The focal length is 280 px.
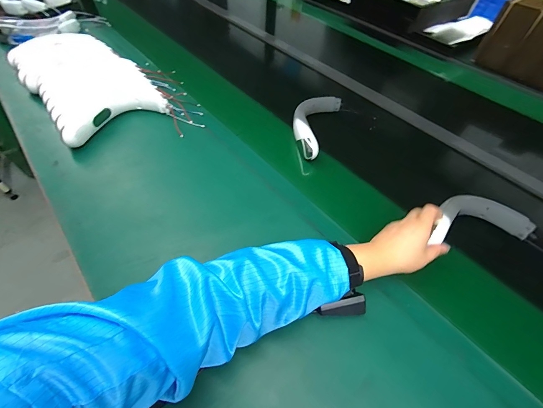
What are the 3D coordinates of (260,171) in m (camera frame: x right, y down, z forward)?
(-0.027, -0.078, 0.668)

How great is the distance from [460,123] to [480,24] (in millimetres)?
364

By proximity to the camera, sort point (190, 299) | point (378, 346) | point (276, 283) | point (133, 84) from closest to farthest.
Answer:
point (190, 299) < point (276, 283) < point (378, 346) < point (133, 84)

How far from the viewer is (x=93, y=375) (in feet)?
0.64

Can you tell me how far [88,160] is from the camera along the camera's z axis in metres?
0.59

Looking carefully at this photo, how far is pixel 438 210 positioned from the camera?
43.3 cm

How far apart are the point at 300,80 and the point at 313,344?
1948 millimetres

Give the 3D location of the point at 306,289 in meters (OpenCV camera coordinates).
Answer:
(0.042, 0.102, 0.336)

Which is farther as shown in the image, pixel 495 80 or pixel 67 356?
pixel 495 80

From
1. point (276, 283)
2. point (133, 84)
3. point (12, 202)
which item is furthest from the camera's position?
point (12, 202)

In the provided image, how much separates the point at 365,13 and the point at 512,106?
660 millimetres

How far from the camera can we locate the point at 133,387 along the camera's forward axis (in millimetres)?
216

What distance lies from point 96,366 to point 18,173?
71.19 inches

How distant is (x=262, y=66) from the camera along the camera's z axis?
1925 mm

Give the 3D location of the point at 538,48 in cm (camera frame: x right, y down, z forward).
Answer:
(81.9, -47.6, 84.6)

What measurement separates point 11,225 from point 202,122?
4.141 feet

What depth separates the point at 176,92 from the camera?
754 millimetres

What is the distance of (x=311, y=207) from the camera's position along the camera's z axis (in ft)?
2.05

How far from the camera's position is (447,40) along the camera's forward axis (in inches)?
39.10

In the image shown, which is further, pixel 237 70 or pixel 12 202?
pixel 237 70

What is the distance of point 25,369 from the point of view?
6.49 inches

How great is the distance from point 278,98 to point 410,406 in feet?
6.53

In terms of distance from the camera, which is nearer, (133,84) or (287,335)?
(287,335)
